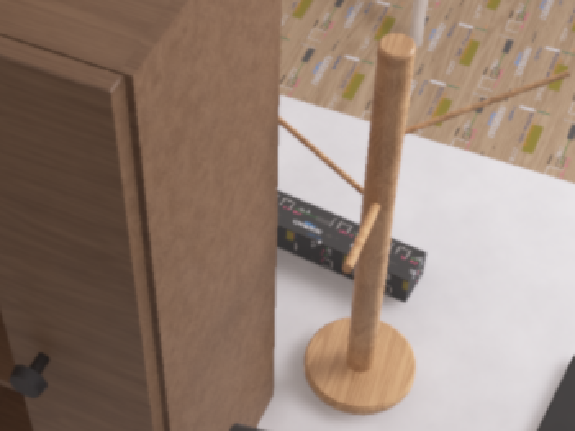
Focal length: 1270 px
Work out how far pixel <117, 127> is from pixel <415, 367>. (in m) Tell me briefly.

From pixel <117, 127> to pixel <415, 367> it is 0.64 meters.

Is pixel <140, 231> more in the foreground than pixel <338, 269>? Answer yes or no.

yes

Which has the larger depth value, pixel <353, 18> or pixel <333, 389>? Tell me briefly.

Depth comparison of pixel <353, 18> and pixel <333, 389>: the farther is pixel <353, 18>.

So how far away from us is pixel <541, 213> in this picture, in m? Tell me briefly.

The z-distance from the camera to pixel <541, 213> is 1.37 meters.

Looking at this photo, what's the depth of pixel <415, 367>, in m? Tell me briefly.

In camera coordinates, pixel <415, 367> has a depth of 1.23 meters.

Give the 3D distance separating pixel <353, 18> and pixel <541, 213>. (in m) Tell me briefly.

Pixel <353, 18> and pixel <541, 213> sit about 1.37 meters from each other.

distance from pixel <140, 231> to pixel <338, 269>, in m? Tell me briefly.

distance from pixel <140, 231> to pixel <338, 269> is roughly 0.58 meters

